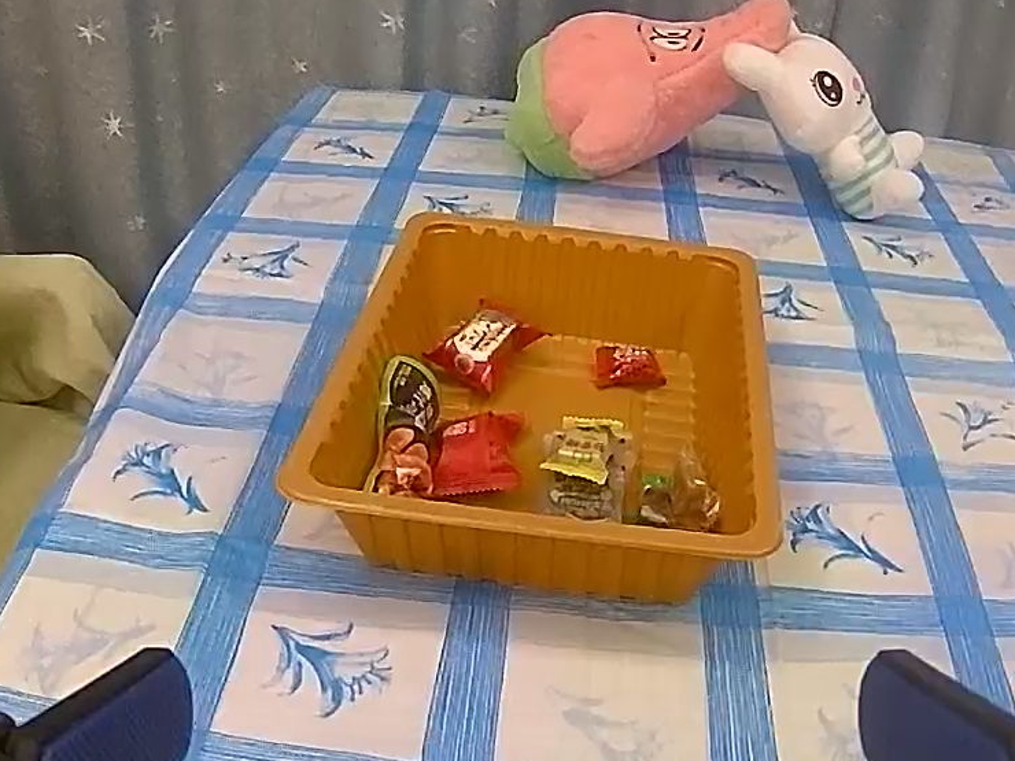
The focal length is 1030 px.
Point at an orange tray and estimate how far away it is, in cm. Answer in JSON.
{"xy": [589, 287], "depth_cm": 63.4}
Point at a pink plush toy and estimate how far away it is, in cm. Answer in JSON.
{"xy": [611, 89], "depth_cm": 76.8}
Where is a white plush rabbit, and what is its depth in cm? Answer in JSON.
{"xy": [816, 102], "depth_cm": 74.8}
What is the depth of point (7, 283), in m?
1.036
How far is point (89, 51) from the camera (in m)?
1.010
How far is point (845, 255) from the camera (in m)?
0.762
